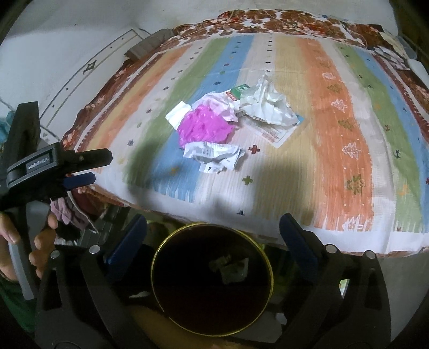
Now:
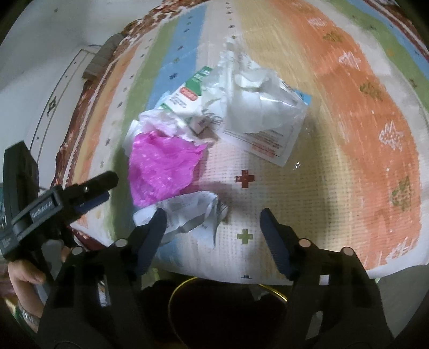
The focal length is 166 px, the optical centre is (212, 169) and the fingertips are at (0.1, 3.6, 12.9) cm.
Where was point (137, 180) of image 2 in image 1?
[188, 130]
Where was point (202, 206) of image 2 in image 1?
[230, 150]
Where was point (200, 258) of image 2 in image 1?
[212, 192]
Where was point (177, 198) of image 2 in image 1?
[216, 142]
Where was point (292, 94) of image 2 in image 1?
[292, 112]
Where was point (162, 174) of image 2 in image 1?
[210, 128]
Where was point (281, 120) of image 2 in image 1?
[282, 125]
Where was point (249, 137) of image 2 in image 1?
[261, 129]
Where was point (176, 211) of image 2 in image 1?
[214, 148]
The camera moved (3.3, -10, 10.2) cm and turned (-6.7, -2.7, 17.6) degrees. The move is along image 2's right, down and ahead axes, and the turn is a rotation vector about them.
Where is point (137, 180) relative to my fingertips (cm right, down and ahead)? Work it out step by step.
Match in image 1: (188, 130)
Lens distortion: small
Without the rotation = (188, 130) rotated by (6.7, 2.7, -17.6) degrees = (181, 118)
Parallax in y = 118 − 180 = -62 px
Pixels from centre = 118 − 169 = -51 px
Depth = (focal length × move down − pixels from centre × move ahead) / parallax = (166 × (-10) − (-51) × 10.2) / (-62) = (-1660 − (-520.2)) / (-62) = -1139.8 / (-62) = 18.4 cm
Right of the camera ≈ -9.1 cm
Down from the camera ≈ 1.2 cm
Offset = (right, down, depth) − fingertips = (-9.1, 1.2, 18.4) − (0.1, 3.6, 12.9) = (-9.2, -2.4, 5.5) cm
Between the fingers? no
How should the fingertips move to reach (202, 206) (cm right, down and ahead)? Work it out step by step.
Match in image 1: (230, 150)
Lens distortion: small
Without the rotation = (230, 150) rotated by (6.7, 2.7, -17.6) degrees = (229, 124)
Parallax in y = 124 − 206 = -82 px
Pixels from centre = 124 − 169 = -45 px
Depth = (focal length × move down − pixels from centre × move ahead) / parallax = (166 × (-10) − (-45) × 10.2) / (-82) = (-1660 − (-459)) / (-82) = -1201 / (-82) = 14.6 cm
Right of the camera = (x − centre x) × depth / focal length = (202 − 212) × 14.6 / 166 = -0.9 cm
Down from the camera = (y − centre y) × depth / focal length = (206 − 169) × 14.6 / 166 = 3.3 cm
Offset = (right, down, depth) − fingertips = (-0.9, 3.3, 14.6) − (0.1, 3.6, 12.9) = (-1.0, -0.3, 1.7) cm
Between the fingers? no
